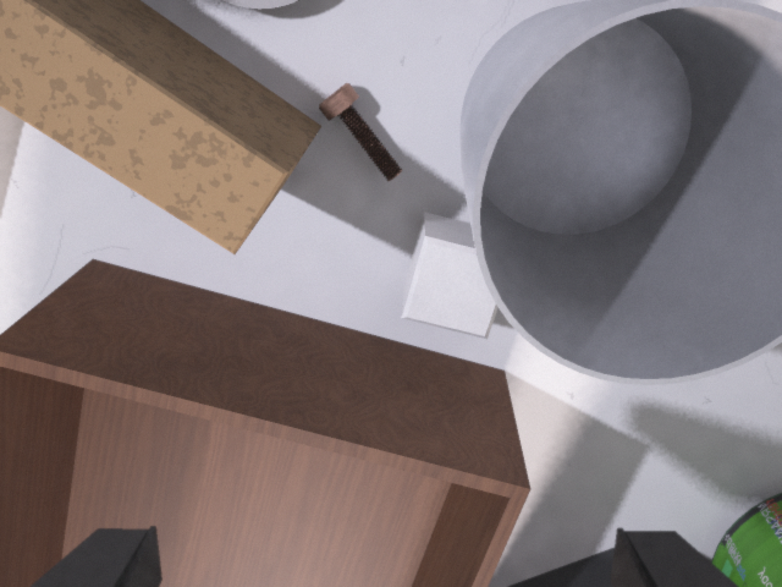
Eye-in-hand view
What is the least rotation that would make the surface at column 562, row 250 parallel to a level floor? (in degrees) 88°
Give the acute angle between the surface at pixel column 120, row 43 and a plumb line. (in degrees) 0°
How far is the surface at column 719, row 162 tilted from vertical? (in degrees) 2°
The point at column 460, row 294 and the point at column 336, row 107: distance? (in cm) 6.4 cm
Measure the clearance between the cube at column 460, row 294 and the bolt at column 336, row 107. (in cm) 1.5 cm
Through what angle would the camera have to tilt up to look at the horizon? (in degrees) 67°
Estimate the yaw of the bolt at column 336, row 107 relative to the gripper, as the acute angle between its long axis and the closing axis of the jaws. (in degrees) 52°
